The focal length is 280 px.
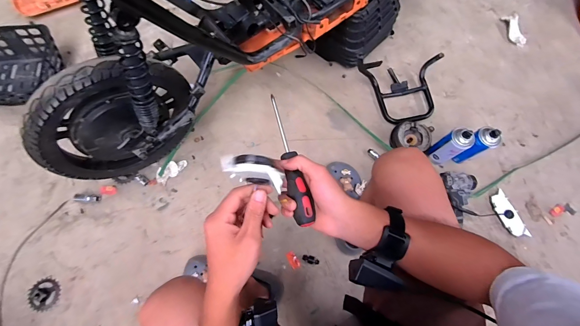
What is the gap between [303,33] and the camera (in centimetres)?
79.0

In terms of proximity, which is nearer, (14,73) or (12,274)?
(12,274)

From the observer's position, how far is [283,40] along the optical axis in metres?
0.723

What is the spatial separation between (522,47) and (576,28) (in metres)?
0.265

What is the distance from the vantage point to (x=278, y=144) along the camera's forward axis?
3.021 ft

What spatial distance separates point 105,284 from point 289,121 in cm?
73.1

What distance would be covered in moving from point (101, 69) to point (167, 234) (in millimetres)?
497

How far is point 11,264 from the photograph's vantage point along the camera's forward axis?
0.786 meters

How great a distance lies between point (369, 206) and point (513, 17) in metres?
1.205

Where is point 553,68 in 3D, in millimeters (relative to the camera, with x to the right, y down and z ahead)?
(972, -351, 1028)

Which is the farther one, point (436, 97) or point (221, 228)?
point (436, 97)

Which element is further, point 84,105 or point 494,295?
point 84,105

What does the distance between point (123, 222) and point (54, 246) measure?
0.184 meters

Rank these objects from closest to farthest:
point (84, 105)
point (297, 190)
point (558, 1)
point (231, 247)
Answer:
point (231, 247) < point (297, 190) < point (84, 105) < point (558, 1)

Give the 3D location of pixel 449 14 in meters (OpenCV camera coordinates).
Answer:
(0.630, -0.589, 1.100)

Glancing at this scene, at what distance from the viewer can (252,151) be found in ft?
2.913

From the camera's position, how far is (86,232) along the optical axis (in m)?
0.827

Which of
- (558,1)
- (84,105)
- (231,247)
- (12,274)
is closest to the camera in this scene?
(231,247)

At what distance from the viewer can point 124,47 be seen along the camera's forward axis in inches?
18.47

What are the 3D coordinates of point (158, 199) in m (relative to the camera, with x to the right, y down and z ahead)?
(-0.406, 0.113, 0.863)

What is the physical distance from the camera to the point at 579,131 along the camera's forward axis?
946 millimetres

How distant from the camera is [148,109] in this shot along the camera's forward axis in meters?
0.592

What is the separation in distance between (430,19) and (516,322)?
1130mm
